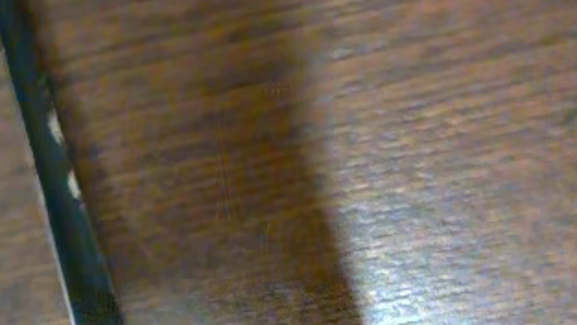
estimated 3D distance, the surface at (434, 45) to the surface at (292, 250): 0.04m
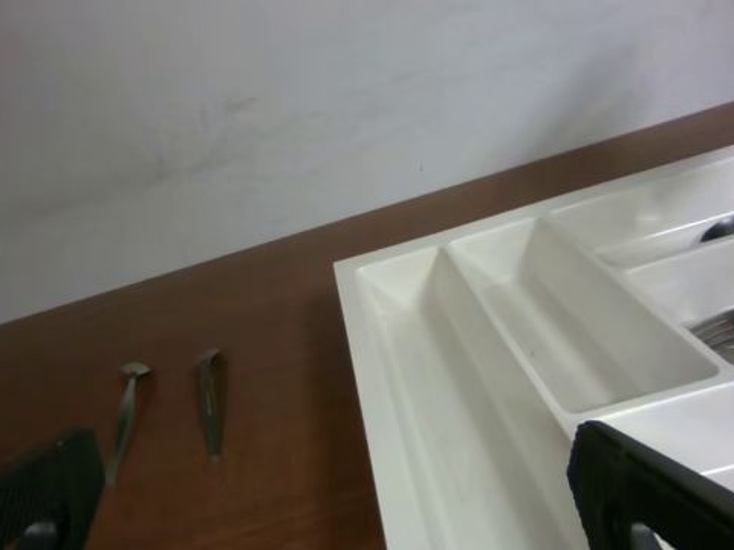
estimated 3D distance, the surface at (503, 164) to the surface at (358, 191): 0.18m
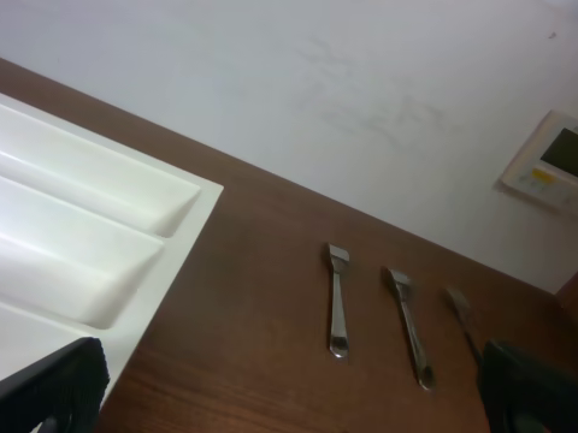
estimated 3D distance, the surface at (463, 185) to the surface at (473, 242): 0.11m
